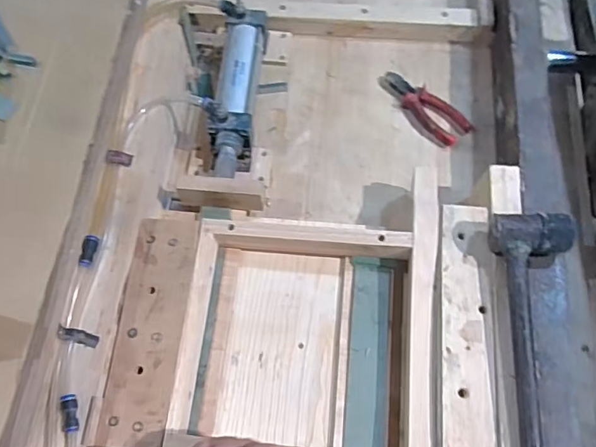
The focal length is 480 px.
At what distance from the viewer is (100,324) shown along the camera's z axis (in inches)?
21.47

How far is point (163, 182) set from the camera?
70.7cm

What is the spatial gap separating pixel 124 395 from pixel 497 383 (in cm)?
42.0

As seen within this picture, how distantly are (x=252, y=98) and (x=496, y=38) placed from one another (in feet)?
1.28

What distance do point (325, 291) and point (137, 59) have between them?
43.1cm

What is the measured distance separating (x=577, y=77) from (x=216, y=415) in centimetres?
74.8

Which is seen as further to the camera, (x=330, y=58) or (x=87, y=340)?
(x=330, y=58)

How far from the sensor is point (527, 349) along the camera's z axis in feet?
1.70

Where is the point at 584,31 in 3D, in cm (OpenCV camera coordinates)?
(45.0, -29.6, 83.4)

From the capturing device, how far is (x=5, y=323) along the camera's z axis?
462 millimetres

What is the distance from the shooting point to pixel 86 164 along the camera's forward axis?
1.817 feet

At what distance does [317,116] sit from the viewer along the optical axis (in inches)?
31.07

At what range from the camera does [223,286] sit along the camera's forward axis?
636 mm

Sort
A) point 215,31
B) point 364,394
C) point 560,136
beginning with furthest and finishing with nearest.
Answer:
1. point 215,31
2. point 560,136
3. point 364,394

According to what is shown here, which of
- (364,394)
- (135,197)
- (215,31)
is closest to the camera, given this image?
(364,394)

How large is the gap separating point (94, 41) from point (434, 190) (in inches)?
18.50

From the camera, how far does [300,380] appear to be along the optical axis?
0.59 metres

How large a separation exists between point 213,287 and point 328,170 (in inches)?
9.72

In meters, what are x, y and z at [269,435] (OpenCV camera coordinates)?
(-0.035, 0.260, 0.557)

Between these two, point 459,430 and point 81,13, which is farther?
point 81,13

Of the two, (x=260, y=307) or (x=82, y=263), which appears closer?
(x=82, y=263)

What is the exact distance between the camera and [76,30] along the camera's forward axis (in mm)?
636

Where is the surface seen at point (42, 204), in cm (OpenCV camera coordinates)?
(-28.9, -2.0, 53.4)
